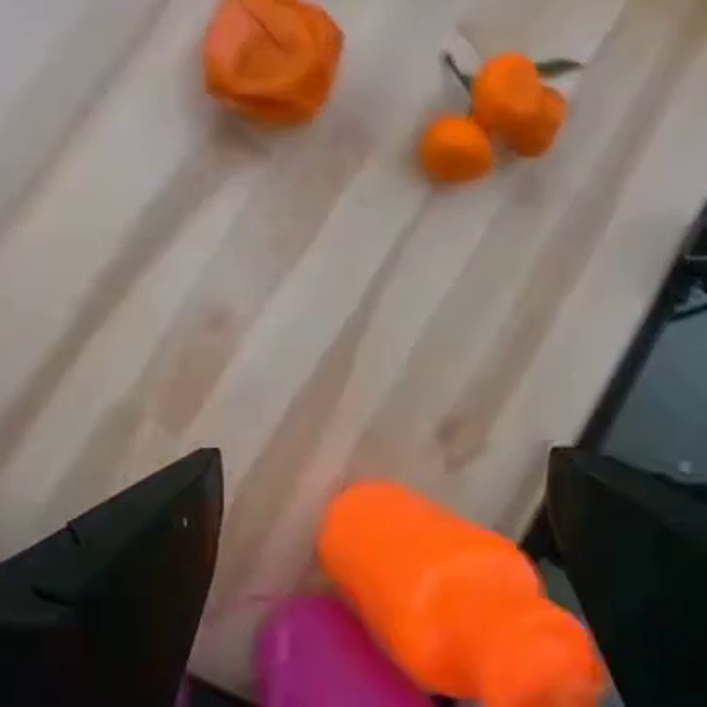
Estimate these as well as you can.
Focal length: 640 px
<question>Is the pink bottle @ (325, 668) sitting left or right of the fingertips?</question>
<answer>Left</answer>
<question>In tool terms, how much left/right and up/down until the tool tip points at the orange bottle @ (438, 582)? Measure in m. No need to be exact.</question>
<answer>Right 0.03 metres / down 0.12 metres</answer>
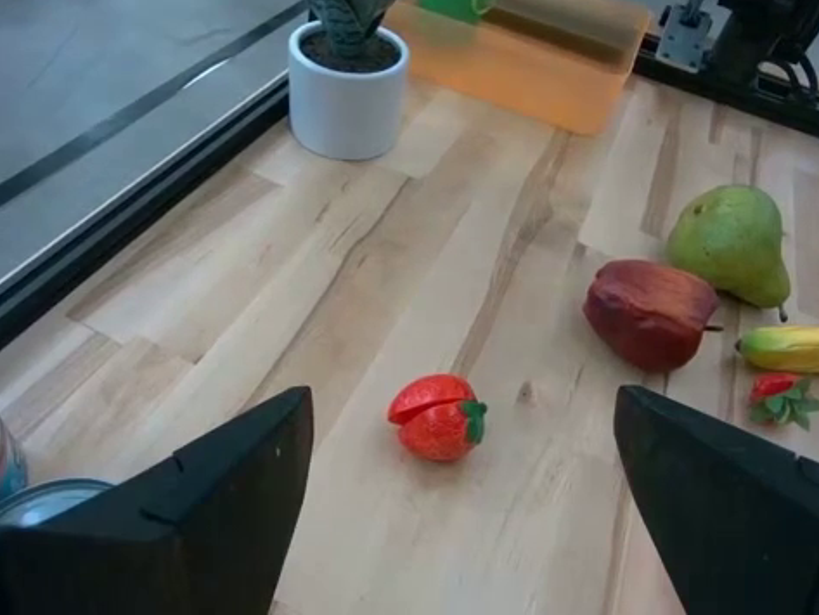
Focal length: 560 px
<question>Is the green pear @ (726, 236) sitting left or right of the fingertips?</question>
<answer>Right</answer>
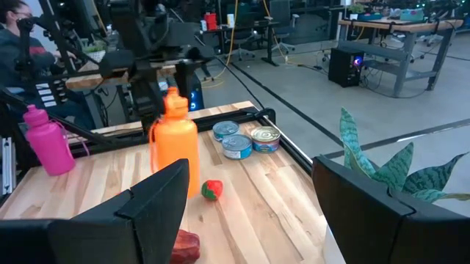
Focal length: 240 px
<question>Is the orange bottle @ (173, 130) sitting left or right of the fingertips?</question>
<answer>Left</answer>
